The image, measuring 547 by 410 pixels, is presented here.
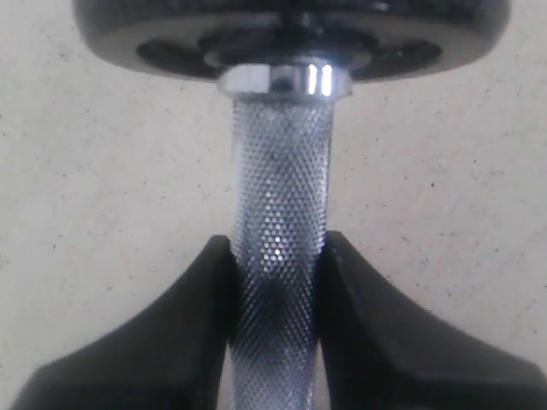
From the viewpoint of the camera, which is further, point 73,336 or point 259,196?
point 73,336

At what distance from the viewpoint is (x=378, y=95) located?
0.170m

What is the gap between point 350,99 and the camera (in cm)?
17.2

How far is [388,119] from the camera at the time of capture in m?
0.169

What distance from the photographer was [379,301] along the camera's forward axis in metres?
0.085

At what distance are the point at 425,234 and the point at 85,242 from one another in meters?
0.148

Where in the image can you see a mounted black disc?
[291, 35]

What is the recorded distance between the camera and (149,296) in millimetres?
187

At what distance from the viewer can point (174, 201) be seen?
185 mm

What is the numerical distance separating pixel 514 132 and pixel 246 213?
0.117m

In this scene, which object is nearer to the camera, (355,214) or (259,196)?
(259,196)

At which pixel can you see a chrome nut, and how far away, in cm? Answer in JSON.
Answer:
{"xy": [282, 81], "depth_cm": 8.7}

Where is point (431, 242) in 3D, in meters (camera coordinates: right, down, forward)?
(0.062, 0.022, 0.166)

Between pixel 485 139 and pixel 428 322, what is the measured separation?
108 mm

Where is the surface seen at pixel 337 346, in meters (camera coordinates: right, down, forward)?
(0.015, 0.037, 0.097)

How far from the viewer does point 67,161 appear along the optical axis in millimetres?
196

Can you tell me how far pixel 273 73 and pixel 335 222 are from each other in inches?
3.82

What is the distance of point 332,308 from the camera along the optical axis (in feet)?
0.331

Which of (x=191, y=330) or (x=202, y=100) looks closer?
(x=191, y=330)
